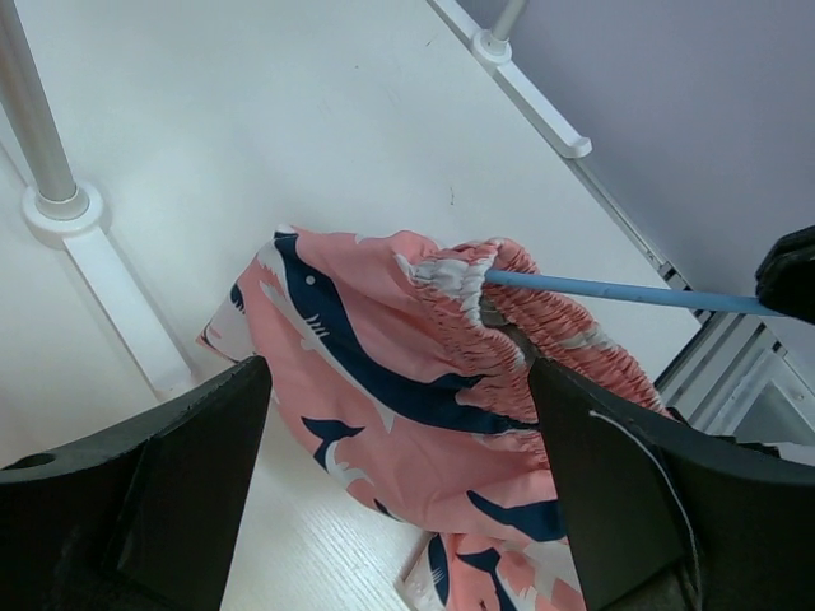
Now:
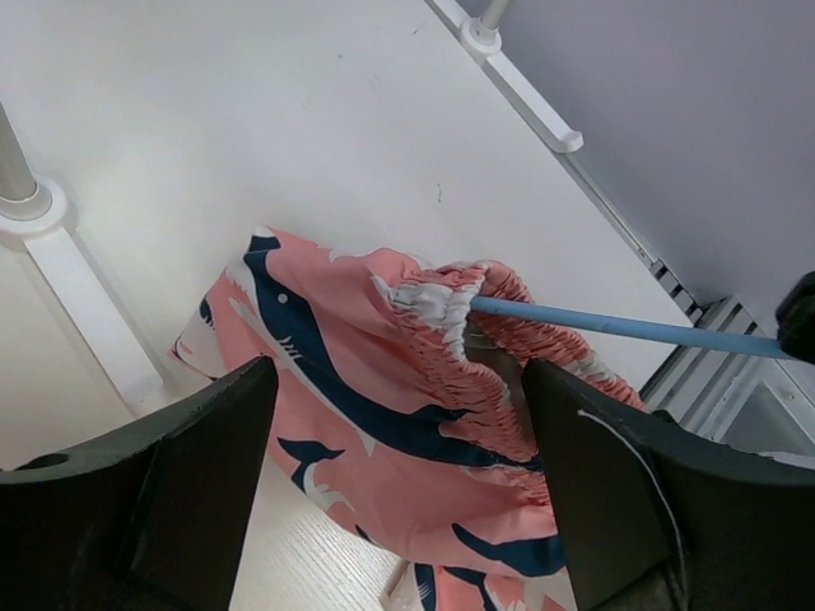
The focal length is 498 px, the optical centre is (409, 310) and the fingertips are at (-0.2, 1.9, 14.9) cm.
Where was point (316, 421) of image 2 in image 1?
[338, 399]
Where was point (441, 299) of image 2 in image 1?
[458, 272]
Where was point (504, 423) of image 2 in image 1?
[518, 383]
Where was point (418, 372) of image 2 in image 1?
[437, 342]
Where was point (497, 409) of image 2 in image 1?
[511, 371]
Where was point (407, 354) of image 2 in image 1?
[427, 326]
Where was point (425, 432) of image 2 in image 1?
[443, 401]
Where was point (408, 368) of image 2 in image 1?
[428, 339]
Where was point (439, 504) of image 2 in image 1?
[455, 472]
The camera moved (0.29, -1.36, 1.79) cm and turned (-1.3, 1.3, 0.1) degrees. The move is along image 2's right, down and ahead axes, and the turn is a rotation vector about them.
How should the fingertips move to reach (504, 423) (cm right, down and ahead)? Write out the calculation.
In image 1: (518, 383)
Lens distortion: small
Corrected for the turn = (518, 383) rotated by (1.3, -1.3, -0.1) degrees = (506, 371)
Parallax in y = 371 - 423 = -52 px
Pixels from centre = 371 - 310 = 61 px
Depth = (focal length · move down - pixels from centre · move ahead) / parallax = (498 · (-1.36) - 61 · 1.79) / (-52) = (-677.28 - 109.19) / (-52) = -786.47 / (-52) = 15.1 cm
Right of the camera = (x - centre x) · depth / focal length = (504 - 409) · 15.1 / 498 = 2.9 cm
Down from the camera = (y - centre y) · depth / focal length = (423 - 310) · 15.1 / 498 = 3.4 cm
Offset = (right, down, depth) - fingertips = (2.9, 3.4, 15.1) - (-0.2, 1.9, 14.9) = (3.1, 1.5, 0.2) cm
Between the fingers? maybe
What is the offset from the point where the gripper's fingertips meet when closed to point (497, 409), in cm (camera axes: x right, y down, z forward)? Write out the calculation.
In image 1: (511, 371)
Lens distortion: small
Corrected for the turn = (511, 371) rotated by (1.3, -1.3, -0.1) degrees = (499, 359)
Parallax in y = 359 - 409 = -50 px
Pixels from centre = 359 - 310 = 49 px
Depth = (focal length · move down - pixels from centre · move ahead) / parallax = (498 · (-1.36) - 49 · 1.79) / (-50) = (-677.28 - 87.71) / (-50) = -764.99 / (-50) = 15.3 cm
Right of the camera = (x - centre x) · depth / focal length = (497 - 409) · 15.3 / 498 = 2.7 cm
Down from the camera = (y - centre y) · depth / focal length = (409 - 310) · 15.3 / 498 = 3.0 cm
Offset = (right, down, depth) - fingertips = (2.7, 3.0, 15.3) - (-0.2, 1.9, 14.9) = (2.9, 1.1, 0.4) cm
Between the fingers? maybe
